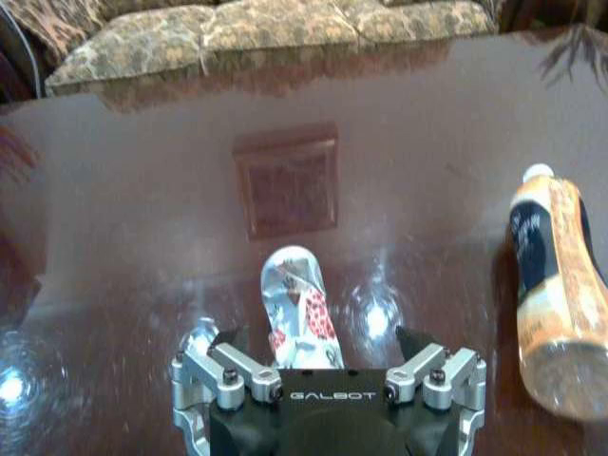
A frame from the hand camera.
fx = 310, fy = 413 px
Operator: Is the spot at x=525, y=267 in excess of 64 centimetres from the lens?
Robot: no
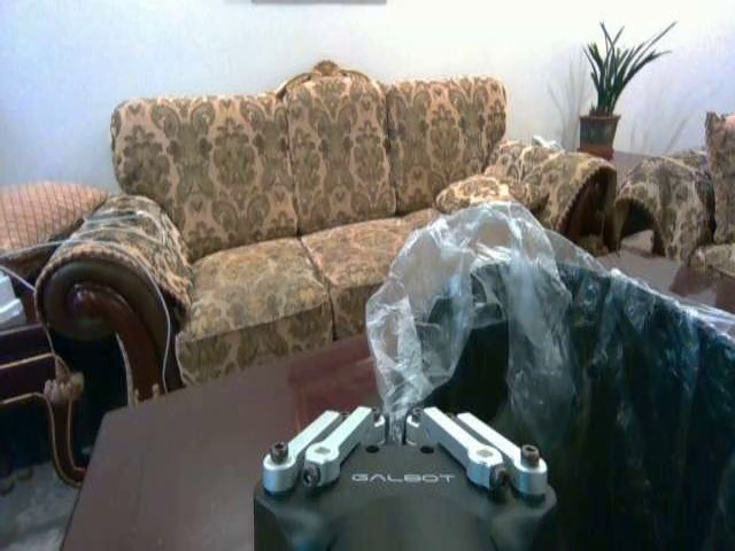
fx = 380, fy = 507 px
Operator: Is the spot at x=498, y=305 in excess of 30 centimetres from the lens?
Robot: no
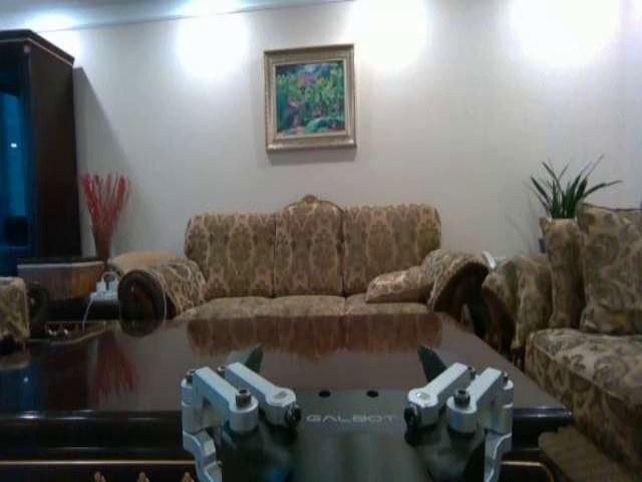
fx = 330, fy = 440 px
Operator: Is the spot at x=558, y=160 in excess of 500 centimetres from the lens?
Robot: no
